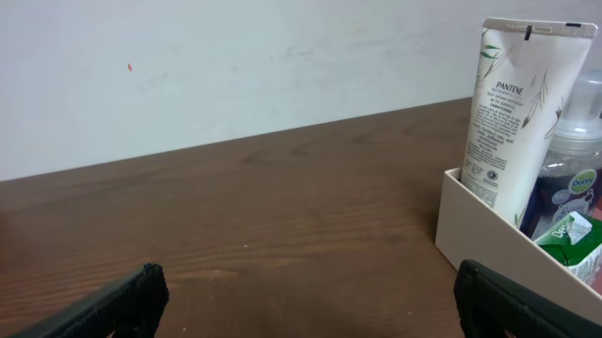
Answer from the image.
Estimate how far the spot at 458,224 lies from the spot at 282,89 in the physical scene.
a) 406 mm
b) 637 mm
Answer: a
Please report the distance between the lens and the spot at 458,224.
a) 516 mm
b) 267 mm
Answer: b
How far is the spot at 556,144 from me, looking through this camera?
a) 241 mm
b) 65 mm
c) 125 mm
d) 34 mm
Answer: a
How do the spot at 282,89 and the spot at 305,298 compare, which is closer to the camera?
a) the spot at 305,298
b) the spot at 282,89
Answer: a
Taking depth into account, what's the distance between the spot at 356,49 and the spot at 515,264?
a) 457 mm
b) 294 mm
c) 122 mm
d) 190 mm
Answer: a
